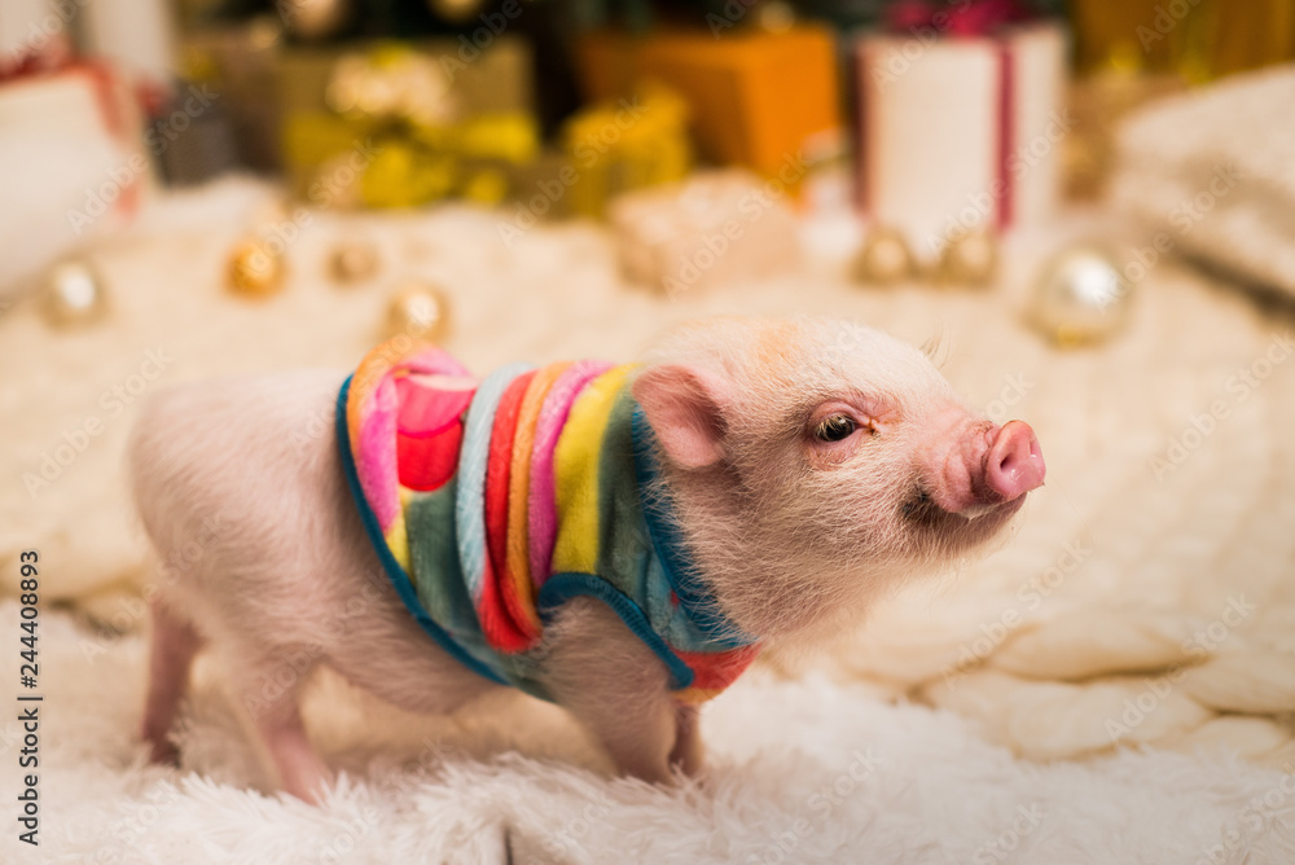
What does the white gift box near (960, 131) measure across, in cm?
Probably around 19.9 centimeters.
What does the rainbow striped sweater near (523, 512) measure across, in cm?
Probably around 14.5 centimeters.
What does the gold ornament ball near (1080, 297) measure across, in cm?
Probably around 6.8 centimeters.
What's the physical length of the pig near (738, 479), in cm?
It's 39.3 centimeters long.
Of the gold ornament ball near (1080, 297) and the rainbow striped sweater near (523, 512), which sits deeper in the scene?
My answer is the gold ornament ball.
